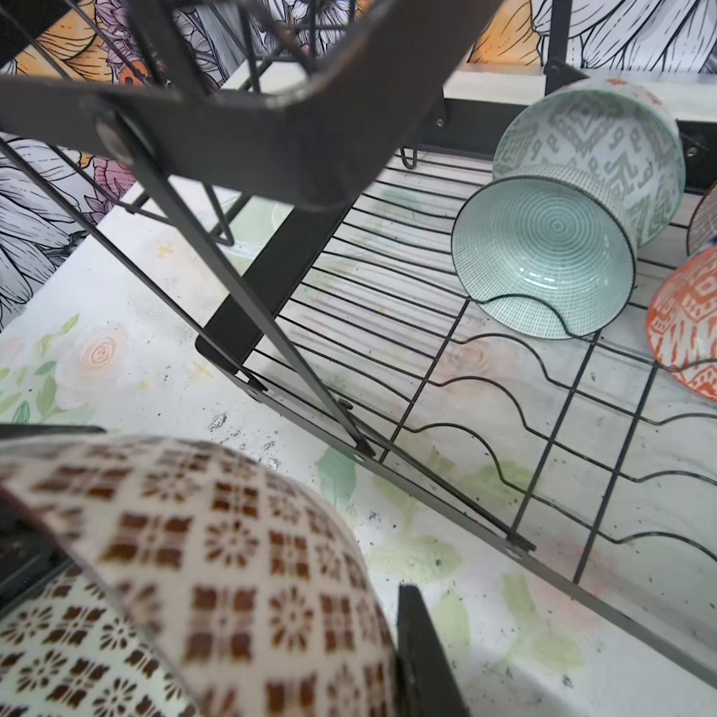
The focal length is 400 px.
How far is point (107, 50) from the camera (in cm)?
54.0
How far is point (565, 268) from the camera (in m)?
0.278
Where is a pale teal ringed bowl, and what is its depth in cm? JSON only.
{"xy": [541, 245], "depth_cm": 27.6}
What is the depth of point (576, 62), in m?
0.439
